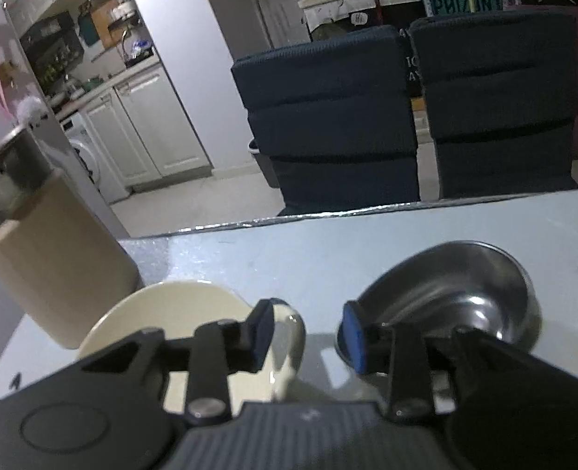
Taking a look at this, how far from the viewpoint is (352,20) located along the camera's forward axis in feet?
4.931

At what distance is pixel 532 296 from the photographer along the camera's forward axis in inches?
6.52

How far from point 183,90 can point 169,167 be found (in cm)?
66.9

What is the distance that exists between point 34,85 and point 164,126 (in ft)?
4.827

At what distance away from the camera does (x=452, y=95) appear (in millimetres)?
585

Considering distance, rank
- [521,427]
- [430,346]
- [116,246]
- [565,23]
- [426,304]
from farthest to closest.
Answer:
[565,23] > [116,246] > [426,304] > [430,346] > [521,427]

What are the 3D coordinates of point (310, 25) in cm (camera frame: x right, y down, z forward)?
(9.8, -110.2, 158.9)

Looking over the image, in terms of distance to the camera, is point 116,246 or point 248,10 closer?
point 116,246

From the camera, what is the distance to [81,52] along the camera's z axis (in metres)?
2.410

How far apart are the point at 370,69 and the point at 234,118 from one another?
1558 mm

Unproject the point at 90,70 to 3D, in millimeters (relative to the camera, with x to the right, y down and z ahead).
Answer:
(-1835, -1474, 2518)

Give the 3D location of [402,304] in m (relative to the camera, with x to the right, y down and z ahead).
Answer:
(0.074, 0.046, 0.215)

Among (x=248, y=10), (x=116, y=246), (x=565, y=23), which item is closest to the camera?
(x=116, y=246)

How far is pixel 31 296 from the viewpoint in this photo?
10.65 inches

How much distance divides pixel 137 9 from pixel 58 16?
133.5cm

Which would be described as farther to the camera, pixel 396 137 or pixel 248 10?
pixel 248 10

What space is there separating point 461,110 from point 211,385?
704mm

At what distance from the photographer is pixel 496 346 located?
7.2cm

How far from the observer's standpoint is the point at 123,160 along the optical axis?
8.085 ft

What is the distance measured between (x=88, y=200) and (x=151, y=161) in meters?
1.561

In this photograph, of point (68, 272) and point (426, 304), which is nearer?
point (426, 304)

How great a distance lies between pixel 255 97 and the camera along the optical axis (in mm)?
733

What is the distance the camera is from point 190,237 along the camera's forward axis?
0.416 meters
